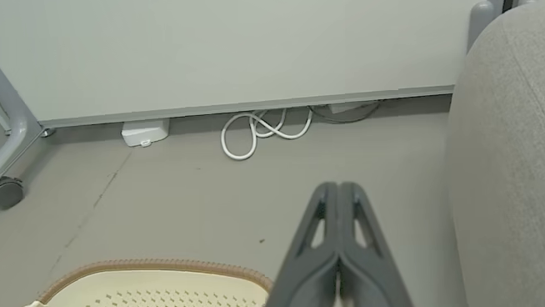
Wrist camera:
From the camera's viewpoint, is the spot at (2,288) closer in than the basket @ (144,266)? True or false? False.
How far does the camera sit from the spot at (435,12)? Round it. About 68 cm.
How far is the spot at (520,198) to the basket @ (144,266)? Round it. About 40 cm.
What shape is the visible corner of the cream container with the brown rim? Rounded
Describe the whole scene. A gray gripper reaches in over a plain gray floor, with part of a cream, perforated container at the bottom edge and a rounded beige surface on the right. Toward the back, a large white panel stands just above the floor, with cables and a small white box near its lower edge.
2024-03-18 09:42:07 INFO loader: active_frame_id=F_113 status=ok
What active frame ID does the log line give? The active frame ID is F_113.
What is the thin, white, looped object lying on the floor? A white cable
